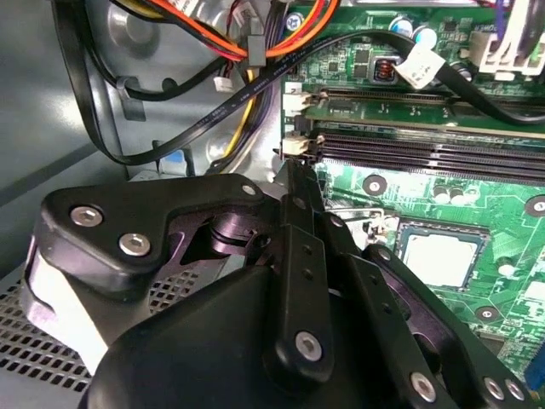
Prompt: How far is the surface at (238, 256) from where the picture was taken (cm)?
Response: 11.6 cm

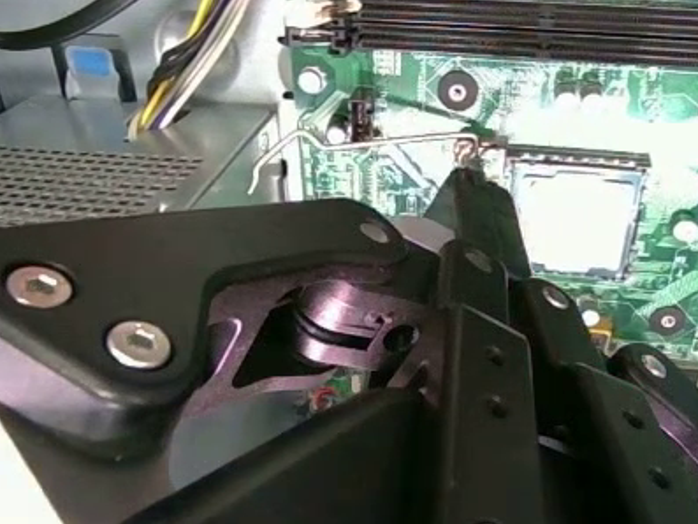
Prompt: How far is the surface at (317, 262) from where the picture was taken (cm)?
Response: 10.1 cm

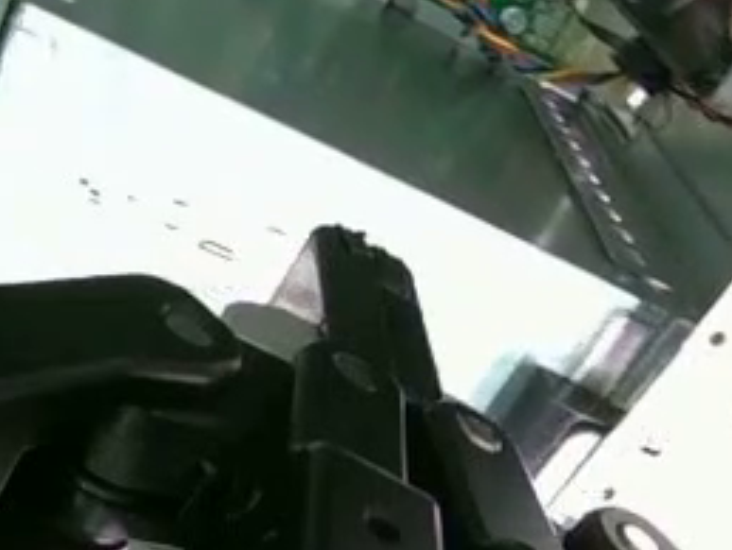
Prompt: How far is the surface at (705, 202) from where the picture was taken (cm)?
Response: 27.0 cm

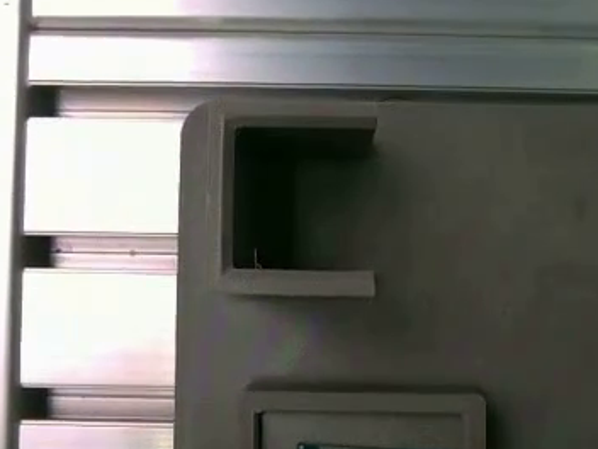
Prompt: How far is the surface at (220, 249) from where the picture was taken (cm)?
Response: 13.1 cm

